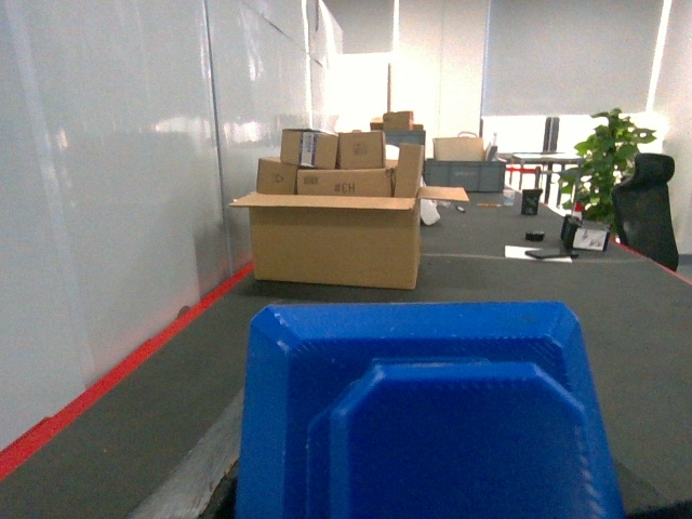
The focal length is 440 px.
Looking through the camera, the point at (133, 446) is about 0.60 meters away.
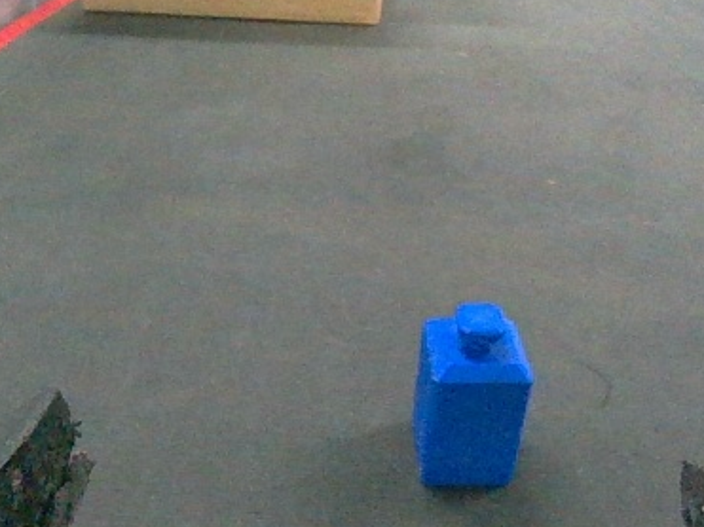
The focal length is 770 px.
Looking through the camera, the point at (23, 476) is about 0.08 meters away.
